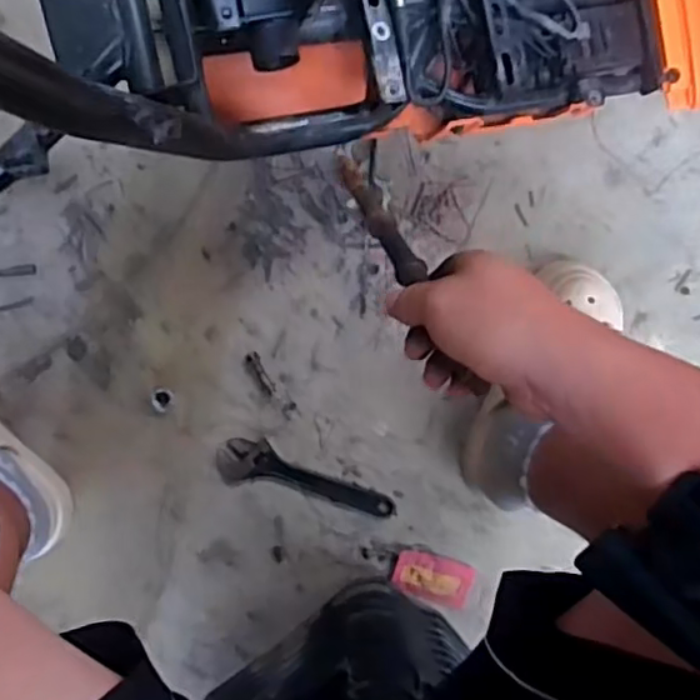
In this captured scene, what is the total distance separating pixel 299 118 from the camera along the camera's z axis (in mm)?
629

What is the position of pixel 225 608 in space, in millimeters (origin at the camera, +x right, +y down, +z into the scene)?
(-136, 281, 815)

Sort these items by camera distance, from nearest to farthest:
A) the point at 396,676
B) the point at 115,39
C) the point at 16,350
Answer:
the point at 115,39 < the point at 396,676 < the point at 16,350

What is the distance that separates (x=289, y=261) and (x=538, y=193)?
0.28 meters

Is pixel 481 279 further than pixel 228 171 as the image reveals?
No

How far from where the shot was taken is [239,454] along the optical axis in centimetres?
79.3

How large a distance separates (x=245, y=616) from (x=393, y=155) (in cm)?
52.2

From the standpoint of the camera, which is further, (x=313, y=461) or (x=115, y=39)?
(x=313, y=461)

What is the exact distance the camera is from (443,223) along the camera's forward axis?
806mm

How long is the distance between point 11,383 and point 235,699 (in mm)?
395

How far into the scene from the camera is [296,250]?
2.602 ft

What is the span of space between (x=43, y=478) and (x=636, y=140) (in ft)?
2.40

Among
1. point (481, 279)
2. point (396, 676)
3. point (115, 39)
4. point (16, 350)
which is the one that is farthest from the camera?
point (16, 350)

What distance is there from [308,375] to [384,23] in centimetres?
35.9

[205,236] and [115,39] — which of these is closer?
[115,39]

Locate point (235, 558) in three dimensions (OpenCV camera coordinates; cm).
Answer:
(-12.4, 22.6, 81.2)

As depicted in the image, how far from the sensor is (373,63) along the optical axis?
0.62 m

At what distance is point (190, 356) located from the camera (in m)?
0.78

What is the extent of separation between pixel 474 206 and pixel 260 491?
1.264ft

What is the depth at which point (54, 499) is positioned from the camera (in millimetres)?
756

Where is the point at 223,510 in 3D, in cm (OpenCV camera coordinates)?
(-13.7, 17.3, 80.5)

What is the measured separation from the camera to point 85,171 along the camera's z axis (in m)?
0.76

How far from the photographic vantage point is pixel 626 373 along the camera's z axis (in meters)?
0.33
